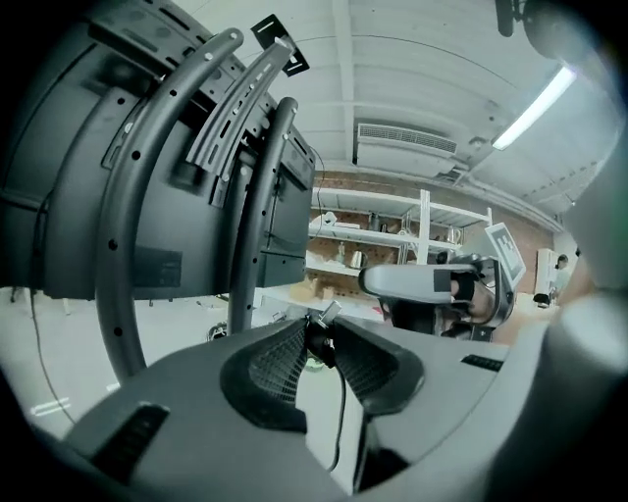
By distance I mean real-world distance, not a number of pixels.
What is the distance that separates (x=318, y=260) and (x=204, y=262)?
4.700 feet

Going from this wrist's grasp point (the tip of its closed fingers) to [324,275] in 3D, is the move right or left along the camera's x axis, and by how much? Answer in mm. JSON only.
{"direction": "right", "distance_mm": 101}

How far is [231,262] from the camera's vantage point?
294mm

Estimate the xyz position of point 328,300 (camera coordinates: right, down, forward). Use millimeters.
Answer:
(130, 605, 1638)

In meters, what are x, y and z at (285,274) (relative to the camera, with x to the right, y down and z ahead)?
(-0.107, 0.089, 0.490)

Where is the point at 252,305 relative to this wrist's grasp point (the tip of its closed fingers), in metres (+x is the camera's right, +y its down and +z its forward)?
(-0.132, 0.059, 0.155)

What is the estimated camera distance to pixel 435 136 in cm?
122.5

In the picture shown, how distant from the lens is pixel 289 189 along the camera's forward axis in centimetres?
53.5

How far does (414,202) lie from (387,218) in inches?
26.73

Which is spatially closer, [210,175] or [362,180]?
[210,175]

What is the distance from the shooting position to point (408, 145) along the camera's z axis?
56.93 inches

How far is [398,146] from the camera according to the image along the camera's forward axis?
4.974 feet

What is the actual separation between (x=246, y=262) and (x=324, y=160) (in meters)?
2.644

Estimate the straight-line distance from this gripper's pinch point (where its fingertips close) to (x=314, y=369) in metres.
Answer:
1.482

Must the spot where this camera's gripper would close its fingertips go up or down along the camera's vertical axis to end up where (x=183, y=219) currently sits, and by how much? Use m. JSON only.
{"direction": "up", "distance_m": 0.102}

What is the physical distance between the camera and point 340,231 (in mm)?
1536

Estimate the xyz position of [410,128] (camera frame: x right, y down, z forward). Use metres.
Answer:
(1.215, -1.543, 1.434)

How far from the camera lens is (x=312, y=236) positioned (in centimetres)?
223.6

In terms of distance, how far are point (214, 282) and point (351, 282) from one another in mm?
1997

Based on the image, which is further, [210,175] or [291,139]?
[291,139]

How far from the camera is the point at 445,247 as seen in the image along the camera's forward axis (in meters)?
1.304

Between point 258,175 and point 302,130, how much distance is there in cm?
226.4

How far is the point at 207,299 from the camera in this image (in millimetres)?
2293

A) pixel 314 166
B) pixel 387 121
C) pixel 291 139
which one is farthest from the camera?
pixel 387 121

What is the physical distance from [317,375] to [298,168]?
1.618 m

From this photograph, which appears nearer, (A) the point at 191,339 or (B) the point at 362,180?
(A) the point at 191,339

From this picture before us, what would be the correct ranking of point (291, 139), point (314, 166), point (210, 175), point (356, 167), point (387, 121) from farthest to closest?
point (356, 167) → point (387, 121) → point (314, 166) → point (291, 139) → point (210, 175)
